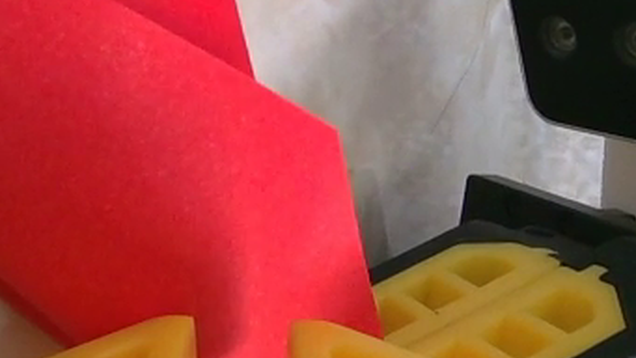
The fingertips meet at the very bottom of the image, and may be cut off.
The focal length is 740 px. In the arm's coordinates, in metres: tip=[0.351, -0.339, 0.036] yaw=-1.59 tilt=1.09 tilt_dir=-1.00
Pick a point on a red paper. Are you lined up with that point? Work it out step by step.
Red paper: at (8, 71)
Spot straight below the gripper: (128, 331)
Offset right in the picture ≈ -0.029 m
Offset up in the picture ≈ 0.035 m
Picture right, in the arm's axes = (cos(yaw), sin(yaw)) = (cos(-1.59), sin(-1.59)) = (-0.019, -1.000)
Picture up, in the arm's axes = (-sin(yaw), cos(yaw)) = (1.000, -0.019)
Move = offset right × picture right + offset up × picture up = -0.029 × (-0.019, -1.000) + 0.035 × (1.000, -0.019) = (0.036, 0.028) m
Target = tip + move = (0.351, -0.339) + (0.036, 0.028) = (0.387, -0.311) m
Length of the move = √(0.036² + 0.028²) = 0.046 m
Lined up (within 0.02 m)? 0.046 ≥ 0.02, so no
